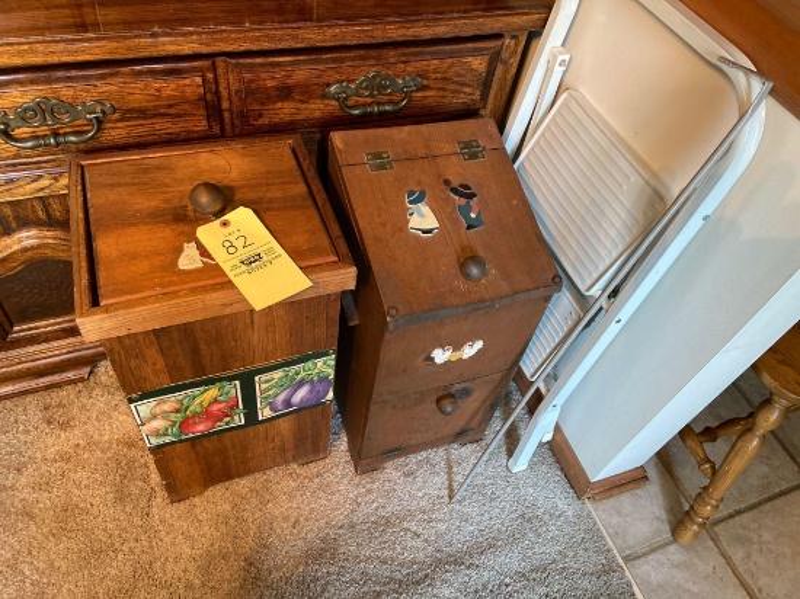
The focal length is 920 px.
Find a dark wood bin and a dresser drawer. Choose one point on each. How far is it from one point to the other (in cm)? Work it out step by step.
Dark wood bin: pixel (434, 282), depth ~ 125.7 cm
Dresser drawer: pixel (362, 77), depth ~ 135.5 cm
Difference in the image plane ~ 32.1 cm
Depth difference = 135.5 - 125.7 = 9.8 cm
Total distance = sqrt(difference in the image plane**2 + depth difference**2) = sqrt(32.1**2 + 9.8**2) = 33.6 cm
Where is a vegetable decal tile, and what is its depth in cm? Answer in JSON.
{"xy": [233, 399], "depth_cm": 133.8}
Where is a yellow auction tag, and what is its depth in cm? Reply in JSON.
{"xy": [252, 258], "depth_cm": 117.1}
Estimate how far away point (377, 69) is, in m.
1.359
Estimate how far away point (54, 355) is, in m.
1.587
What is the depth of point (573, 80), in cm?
140.3
